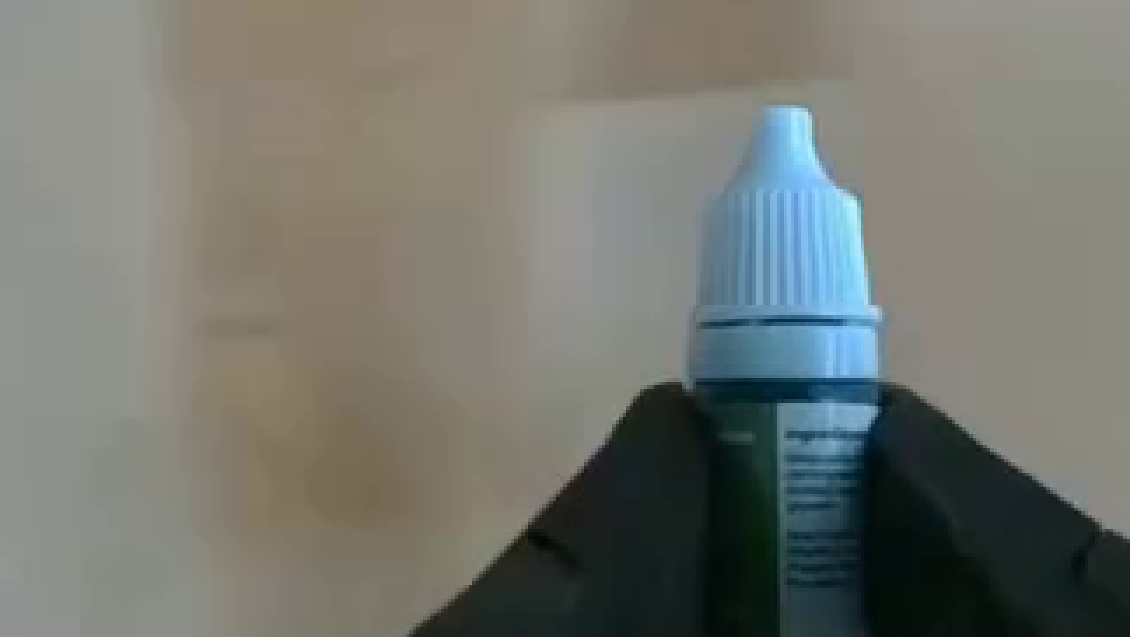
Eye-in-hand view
(1) Hey, how wide's the white cap @ (785,246)?
A. 14 mm B. 42 mm C. 24 mm
Solution: A
